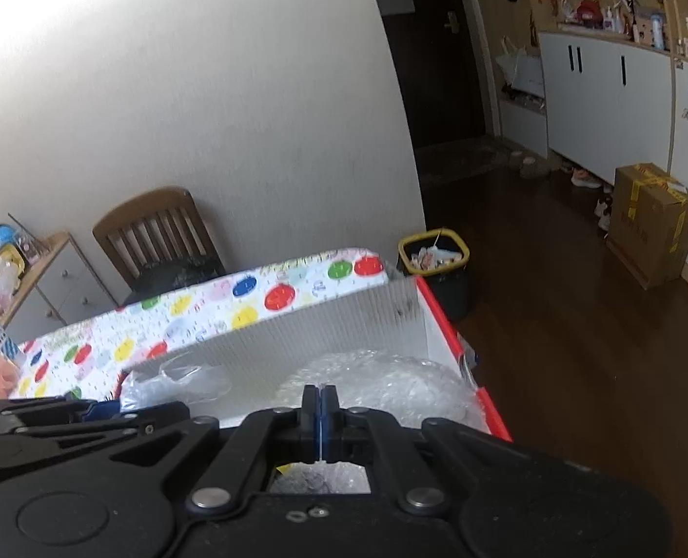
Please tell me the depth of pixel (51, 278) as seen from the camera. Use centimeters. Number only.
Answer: 95
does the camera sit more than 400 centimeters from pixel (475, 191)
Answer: no
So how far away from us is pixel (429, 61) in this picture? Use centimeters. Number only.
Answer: 236
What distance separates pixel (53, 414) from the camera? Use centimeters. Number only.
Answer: 15
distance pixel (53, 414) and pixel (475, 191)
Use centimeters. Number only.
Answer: 229
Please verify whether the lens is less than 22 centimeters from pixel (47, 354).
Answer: no
